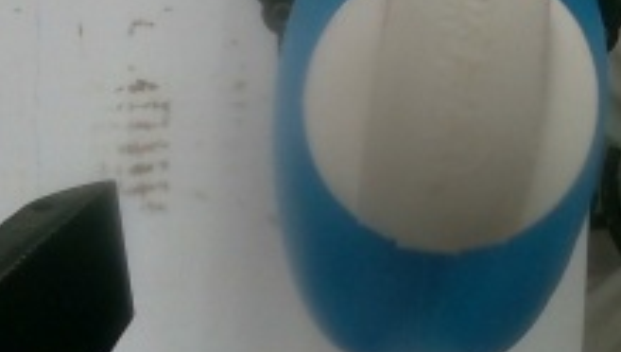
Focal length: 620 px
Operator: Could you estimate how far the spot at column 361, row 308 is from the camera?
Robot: Around 3.9 inches.
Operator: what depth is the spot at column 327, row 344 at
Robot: Around 13.0 inches.
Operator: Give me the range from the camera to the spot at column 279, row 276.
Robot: Around 13.1 inches.
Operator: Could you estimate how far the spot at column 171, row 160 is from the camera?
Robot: Around 13.4 inches.
